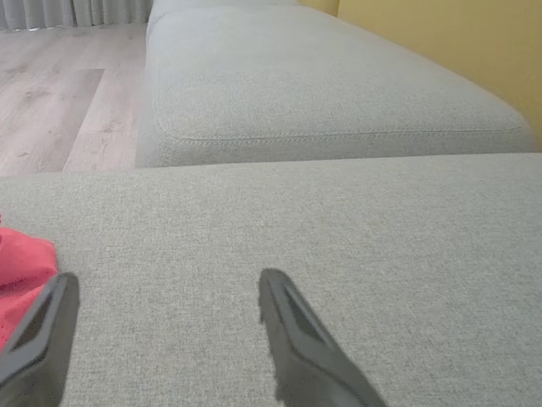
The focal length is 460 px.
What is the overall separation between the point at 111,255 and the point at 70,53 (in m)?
2.66

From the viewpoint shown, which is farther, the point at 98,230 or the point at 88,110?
the point at 88,110

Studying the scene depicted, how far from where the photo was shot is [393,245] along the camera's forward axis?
0.32 m

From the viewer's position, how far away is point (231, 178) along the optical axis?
0.42 meters

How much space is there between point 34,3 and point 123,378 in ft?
12.73

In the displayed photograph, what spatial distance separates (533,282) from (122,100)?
1.77 meters

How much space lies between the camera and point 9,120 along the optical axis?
1577 mm

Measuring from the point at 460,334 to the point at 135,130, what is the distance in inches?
56.72

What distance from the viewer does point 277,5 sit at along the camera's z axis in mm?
1520

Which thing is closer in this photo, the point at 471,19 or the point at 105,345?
the point at 105,345

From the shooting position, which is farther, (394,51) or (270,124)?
(394,51)

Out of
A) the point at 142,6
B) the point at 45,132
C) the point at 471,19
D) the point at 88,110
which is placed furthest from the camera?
the point at 142,6

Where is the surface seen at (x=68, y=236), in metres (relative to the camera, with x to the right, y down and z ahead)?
(-0.147, 0.023, 0.311)

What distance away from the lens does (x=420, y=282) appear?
290 millimetres

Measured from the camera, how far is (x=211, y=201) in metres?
0.37

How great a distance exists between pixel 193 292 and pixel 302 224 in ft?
0.35

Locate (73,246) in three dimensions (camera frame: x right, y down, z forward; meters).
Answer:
(-0.138, 0.029, 0.300)

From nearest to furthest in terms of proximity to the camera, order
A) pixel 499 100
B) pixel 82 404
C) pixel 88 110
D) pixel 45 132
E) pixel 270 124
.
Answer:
1. pixel 82 404
2. pixel 270 124
3. pixel 499 100
4. pixel 45 132
5. pixel 88 110

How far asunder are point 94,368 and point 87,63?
2.47 meters

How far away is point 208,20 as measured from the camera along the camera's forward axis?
1216 mm

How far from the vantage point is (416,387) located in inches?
8.81

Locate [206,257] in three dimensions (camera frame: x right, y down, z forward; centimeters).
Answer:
(-4.2, 3.5, 29.6)

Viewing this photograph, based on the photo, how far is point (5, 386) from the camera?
6.3 cm
